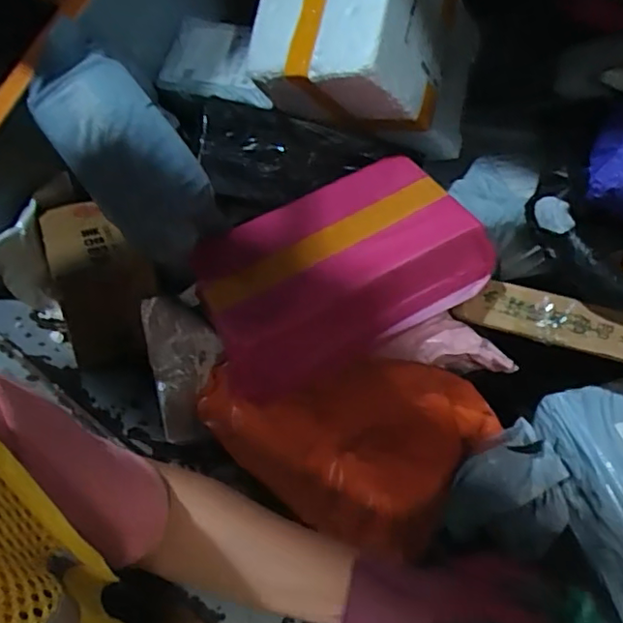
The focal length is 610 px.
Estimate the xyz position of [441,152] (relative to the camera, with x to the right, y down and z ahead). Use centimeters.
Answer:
(17.0, -20.8, 79.1)

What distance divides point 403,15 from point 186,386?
0.47 m

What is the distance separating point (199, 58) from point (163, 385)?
45.1cm

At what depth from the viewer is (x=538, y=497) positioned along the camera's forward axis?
26.29 inches

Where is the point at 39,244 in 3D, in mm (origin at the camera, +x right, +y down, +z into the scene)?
(-340, -84, 755)

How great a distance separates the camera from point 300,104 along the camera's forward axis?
73.8cm

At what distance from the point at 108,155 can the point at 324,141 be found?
0.27 metres

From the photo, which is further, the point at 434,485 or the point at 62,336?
the point at 62,336

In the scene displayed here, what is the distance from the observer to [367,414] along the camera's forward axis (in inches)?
25.48

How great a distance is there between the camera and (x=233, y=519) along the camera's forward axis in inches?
17.78

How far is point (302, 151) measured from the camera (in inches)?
29.86

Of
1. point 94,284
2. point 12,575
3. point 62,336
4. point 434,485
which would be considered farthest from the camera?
point 62,336

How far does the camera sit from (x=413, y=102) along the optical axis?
673mm

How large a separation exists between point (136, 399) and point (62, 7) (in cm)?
44.1

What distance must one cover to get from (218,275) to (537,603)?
0.40 metres

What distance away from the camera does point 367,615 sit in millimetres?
435

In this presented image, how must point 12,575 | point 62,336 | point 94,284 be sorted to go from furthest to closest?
point 62,336, point 94,284, point 12,575

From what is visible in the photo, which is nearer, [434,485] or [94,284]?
[434,485]

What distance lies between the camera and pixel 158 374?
70.6 cm

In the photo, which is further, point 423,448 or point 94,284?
point 94,284

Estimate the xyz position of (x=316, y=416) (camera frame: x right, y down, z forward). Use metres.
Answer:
(0.006, 0.109, 0.627)

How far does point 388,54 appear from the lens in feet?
2.04

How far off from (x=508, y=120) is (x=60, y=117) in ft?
1.98
